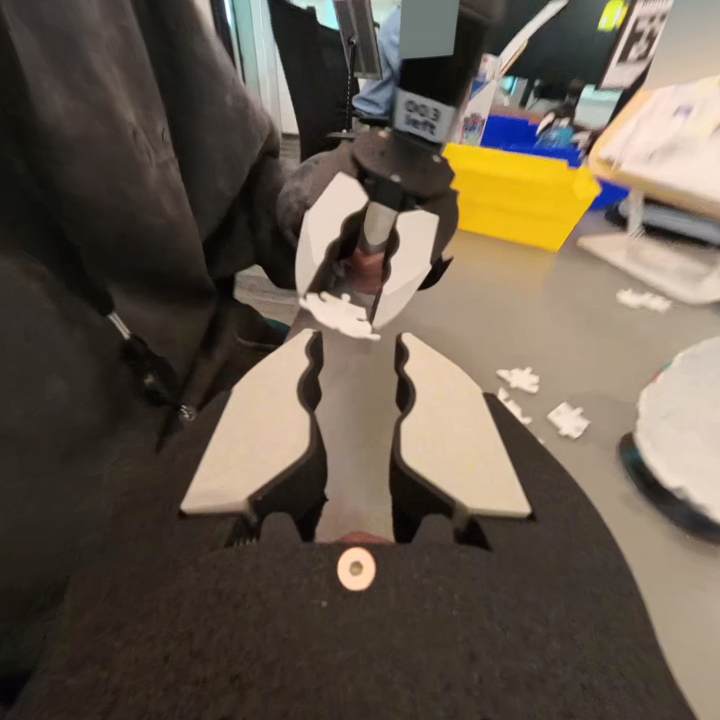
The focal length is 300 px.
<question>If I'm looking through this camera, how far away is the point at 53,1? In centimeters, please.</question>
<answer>15.0 cm.</answer>
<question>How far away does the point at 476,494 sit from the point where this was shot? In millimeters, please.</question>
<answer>65 mm.</answer>
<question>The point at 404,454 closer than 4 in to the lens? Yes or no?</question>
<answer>Yes.</answer>
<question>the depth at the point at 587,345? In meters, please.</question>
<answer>0.355 m.</answer>
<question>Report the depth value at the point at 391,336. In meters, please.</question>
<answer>0.337 m.</answer>
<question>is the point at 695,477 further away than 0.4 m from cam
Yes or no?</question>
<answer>No.</answer>
